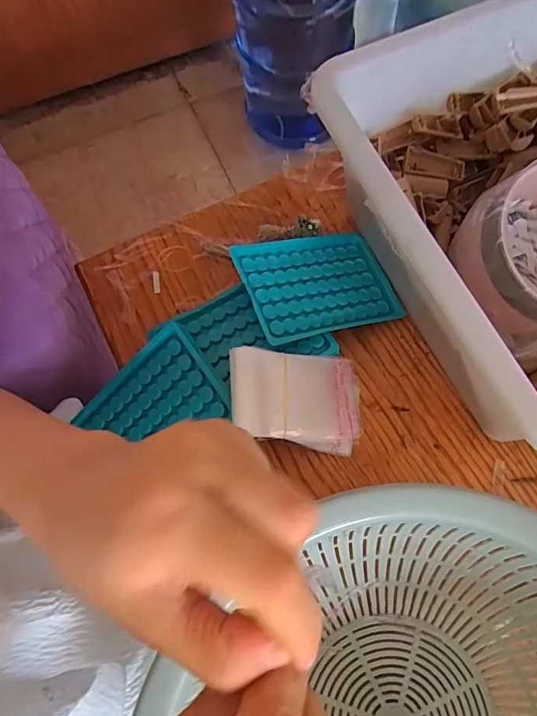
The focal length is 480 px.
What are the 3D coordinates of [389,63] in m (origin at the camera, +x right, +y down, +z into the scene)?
(0.090, -0.214, 0.367)

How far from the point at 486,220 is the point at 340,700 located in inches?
13.48

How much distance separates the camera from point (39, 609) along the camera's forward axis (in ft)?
0.808

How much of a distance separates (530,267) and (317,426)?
0.214 meters

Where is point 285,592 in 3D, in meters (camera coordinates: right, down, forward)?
(0.004, 0.061, 0.120)

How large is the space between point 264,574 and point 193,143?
124.1 cm

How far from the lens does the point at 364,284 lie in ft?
1.392

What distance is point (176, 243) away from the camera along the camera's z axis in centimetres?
46.0

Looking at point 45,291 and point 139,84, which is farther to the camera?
point 139,84

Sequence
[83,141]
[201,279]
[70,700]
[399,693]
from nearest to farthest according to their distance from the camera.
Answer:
[70,700], [399,693], [201,279], [83,141]

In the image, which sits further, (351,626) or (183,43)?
(183,43)

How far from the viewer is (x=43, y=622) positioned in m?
0.251

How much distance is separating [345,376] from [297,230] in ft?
0.442

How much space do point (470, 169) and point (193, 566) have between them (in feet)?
1.354

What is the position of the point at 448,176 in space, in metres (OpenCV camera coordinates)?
(0.148, -0.147, 0.399)

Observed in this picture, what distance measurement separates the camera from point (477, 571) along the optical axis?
11.47 inches

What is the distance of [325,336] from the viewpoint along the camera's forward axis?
1.276ft

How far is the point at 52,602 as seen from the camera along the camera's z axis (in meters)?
0.254

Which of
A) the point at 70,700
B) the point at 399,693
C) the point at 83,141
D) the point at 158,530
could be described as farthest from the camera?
the point at 83,141

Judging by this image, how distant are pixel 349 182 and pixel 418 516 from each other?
0.266 m

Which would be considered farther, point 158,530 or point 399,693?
point 399,693

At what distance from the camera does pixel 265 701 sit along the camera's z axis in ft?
0.410

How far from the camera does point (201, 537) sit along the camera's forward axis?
124 mm
